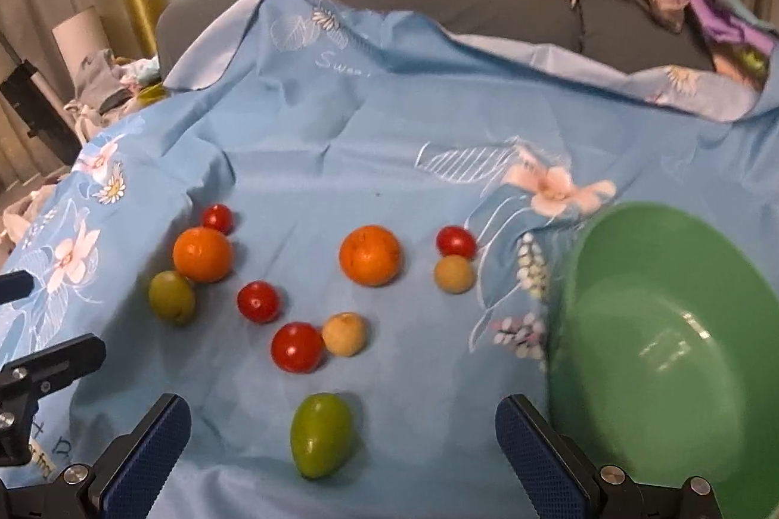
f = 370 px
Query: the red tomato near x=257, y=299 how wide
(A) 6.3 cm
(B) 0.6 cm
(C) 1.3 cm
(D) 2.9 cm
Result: (D)
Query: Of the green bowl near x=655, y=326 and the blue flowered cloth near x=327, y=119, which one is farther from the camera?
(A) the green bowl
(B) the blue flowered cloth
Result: (B)
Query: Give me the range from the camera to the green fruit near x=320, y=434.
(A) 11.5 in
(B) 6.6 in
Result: (B)
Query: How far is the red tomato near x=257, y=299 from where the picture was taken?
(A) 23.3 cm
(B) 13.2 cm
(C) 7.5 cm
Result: (A)
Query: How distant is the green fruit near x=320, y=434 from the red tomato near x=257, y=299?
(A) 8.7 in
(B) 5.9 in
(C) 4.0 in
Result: (C)
